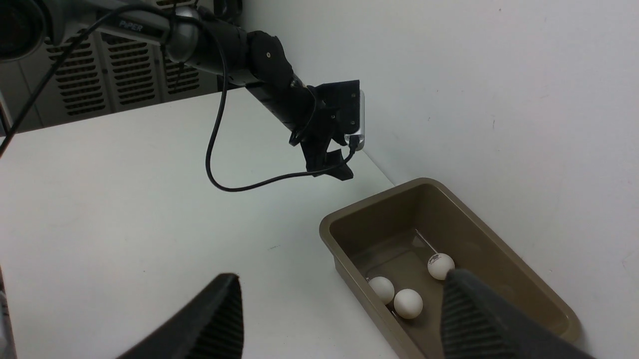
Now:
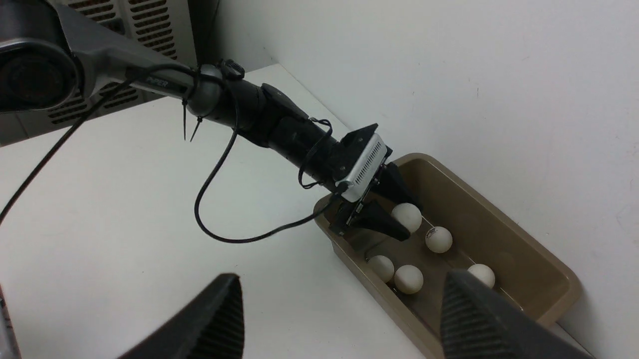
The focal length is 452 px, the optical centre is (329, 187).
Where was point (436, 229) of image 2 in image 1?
[439, 256]
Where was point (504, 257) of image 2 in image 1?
[505, 289]
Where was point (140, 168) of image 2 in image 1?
[150, 167]
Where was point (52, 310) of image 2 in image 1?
[50, 301]
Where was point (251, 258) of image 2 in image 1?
[252, 267]
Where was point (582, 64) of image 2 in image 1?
[600, 106]
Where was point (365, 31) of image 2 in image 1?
[385, 53]
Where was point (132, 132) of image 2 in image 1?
[145, 131]
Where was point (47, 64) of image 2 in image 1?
moved
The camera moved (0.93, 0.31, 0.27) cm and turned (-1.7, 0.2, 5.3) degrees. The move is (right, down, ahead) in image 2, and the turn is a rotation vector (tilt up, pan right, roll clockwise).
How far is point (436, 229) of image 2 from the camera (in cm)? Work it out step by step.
Match in image 1: (439, 256)
Lens distortion: small
With the camera's turn undone = (439, 256) rotated by (1.7, -0.2, -5.3) degrees = (442, 232)
Shift in x = 442 - 436 = 6 px, too small to triangulate
Depth by eye ≈ 69.5 cm
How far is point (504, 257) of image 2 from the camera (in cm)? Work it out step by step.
Match in image 1: (505, 289)
Lens distortion: small
With the camera's turn undone = (505, 289) rotated by (1.7, -0.2, -5.3) degrees = (510, 258)
Shift in x = 510 - 504 = 6 px, too small to triangulate
Depth by eye ≈ 65.9 cm
